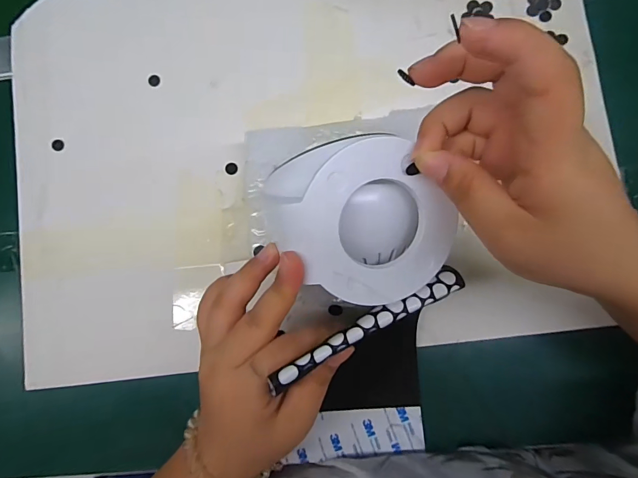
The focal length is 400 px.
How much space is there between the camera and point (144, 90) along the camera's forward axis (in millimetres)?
350

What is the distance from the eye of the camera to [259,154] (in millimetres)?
292

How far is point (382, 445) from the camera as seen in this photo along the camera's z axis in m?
0.301

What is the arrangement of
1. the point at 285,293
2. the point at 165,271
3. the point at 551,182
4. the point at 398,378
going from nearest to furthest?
the point at 551,182 < the point at 285,293 < the point at 398,378 < the point at 165,271

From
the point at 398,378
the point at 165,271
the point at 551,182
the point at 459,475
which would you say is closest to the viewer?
the point at 551,182

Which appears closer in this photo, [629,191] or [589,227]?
[589,227]

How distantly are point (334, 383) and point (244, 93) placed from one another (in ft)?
0.826

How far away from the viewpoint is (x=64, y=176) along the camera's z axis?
0.347 meters

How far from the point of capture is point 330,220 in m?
0.196

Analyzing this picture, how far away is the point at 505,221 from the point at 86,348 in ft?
1.127

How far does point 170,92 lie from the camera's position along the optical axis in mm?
351

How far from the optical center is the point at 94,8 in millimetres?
352

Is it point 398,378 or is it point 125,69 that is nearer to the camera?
point 398,378

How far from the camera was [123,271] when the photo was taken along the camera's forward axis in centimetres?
33.7

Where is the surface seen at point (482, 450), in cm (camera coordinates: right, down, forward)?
(11.5, 14.9, 28.1)

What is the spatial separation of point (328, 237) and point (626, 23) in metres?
0.652

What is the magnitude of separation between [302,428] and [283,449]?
0.016 m

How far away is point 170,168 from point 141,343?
152 millimetres

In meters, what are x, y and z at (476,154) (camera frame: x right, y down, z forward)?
(0.078, -0.042, 0.198)

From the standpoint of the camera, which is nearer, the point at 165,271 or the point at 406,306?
the point at 406,306

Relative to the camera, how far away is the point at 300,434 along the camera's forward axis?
22.3 centimetres

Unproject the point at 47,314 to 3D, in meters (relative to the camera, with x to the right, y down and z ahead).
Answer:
(-0.230, 0.064, 0.337)

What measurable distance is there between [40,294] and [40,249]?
1.51 inches
